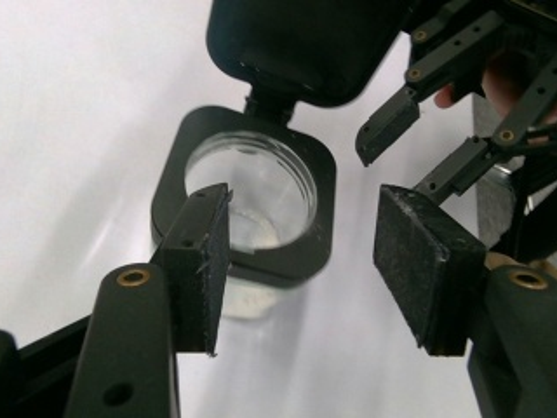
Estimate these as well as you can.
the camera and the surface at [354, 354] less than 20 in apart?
yes
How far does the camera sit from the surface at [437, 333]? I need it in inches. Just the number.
3.0
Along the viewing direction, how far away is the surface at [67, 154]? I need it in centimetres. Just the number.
22.4
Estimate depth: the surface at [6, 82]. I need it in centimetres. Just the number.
23.3
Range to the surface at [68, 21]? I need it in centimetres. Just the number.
26.9
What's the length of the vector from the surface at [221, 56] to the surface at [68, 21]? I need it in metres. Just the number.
0.182
